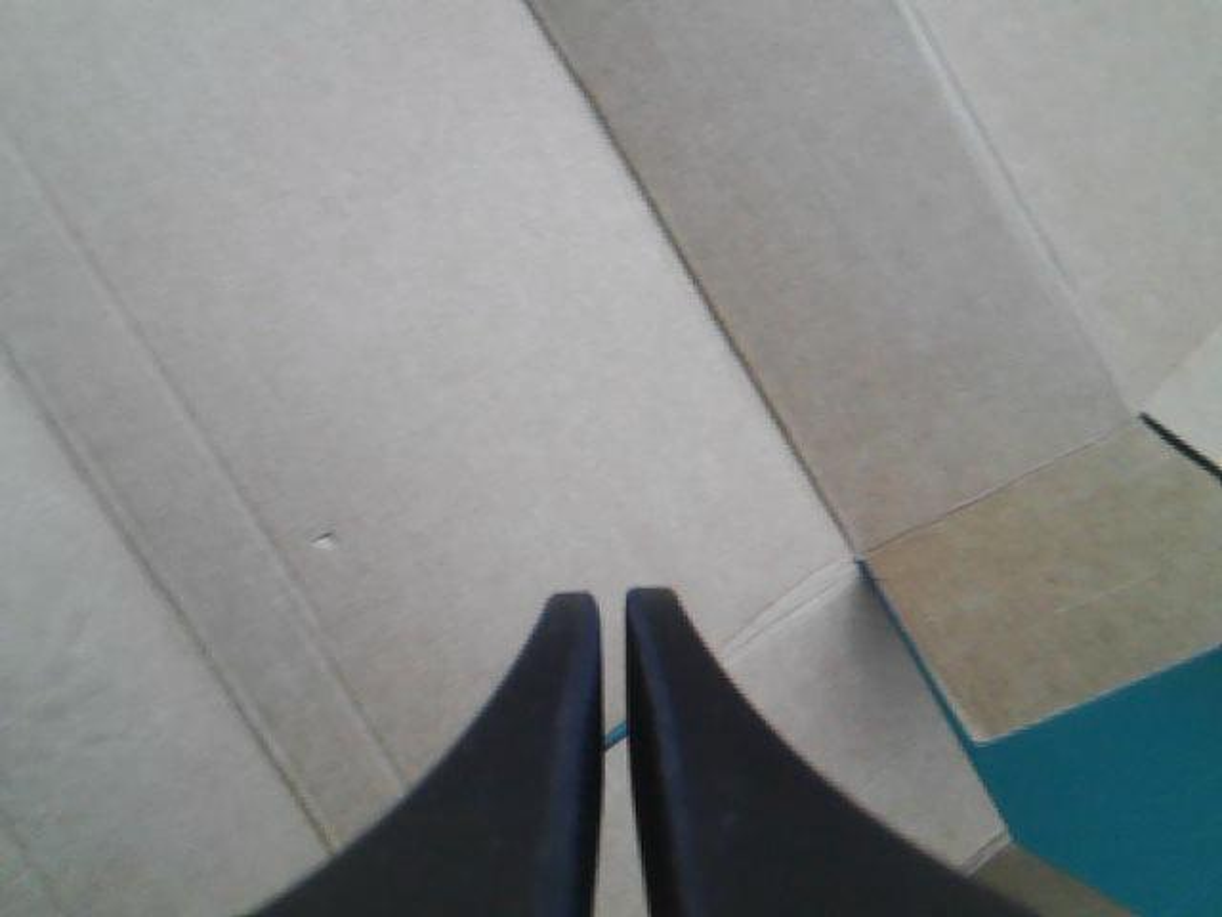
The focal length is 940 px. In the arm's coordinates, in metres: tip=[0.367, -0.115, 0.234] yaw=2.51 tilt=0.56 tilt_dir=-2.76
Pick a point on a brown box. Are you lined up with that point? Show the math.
Brown box: pixel (478, 287)
Going straight down, the gripper lands at: (438, 582)
Error right in the picture ≈ 0.013 m
Error up in the picture ≈ 0.085 m
Picture right, in the arm's axes = (cos(yaw), sin(yaw)) = (cos(2.51), sin(2.51)) = (-0.807, 0.590)
Picture up, in the arm's axes = (-sin(yaw), cos(yaw)) = (-0.590, -0.807)
Move = error right · picture right + error up · picture up = 0.013 · (-0.807, 0.590) + 0.085 · (-0.590, -0.807) = (-0.061, -0.061) m
New position = tip + move = (0.367, -0.115) + (-0.061, -0.061) = (0.306, -0.176) m
Length of the move = √((-0.061)² + (-0.061)²) = 0.086 m
Lined up (within 0.02 m)? 0.086 ≥ 0.02, so no
